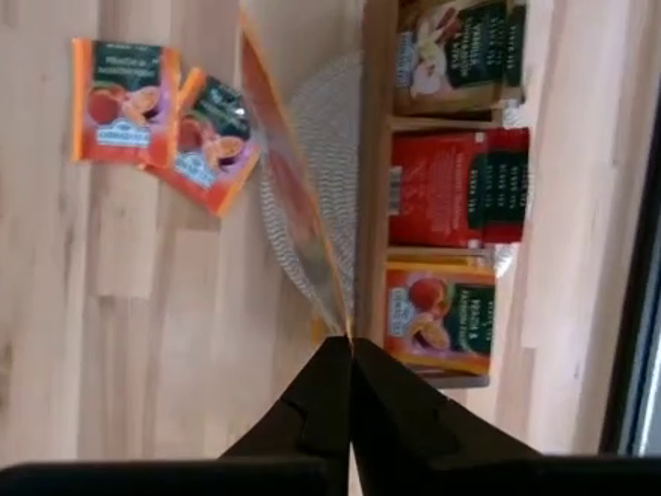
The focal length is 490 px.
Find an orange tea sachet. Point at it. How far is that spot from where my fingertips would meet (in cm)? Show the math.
Where the fingertips would meet: pixel (354, 354), depth ≈ 10.9 cm
Orange tea sachet: pixel (126, 73), depth ≈ 31.1 cm
Forward = object depth - fingertip depth = 31.1 - 10.9 = 20.2 cm
Right of the fingertips ≈ -12.7 cm
Down from the fingertips ≈ -14.5 cm
Distance = √(forward² + right² + down²) = √(20.2² + (-12.7)² + (-14.5)²) = 27.9 cm
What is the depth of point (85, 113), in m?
0.31
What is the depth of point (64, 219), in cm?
32.1
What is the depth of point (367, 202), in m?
0.32
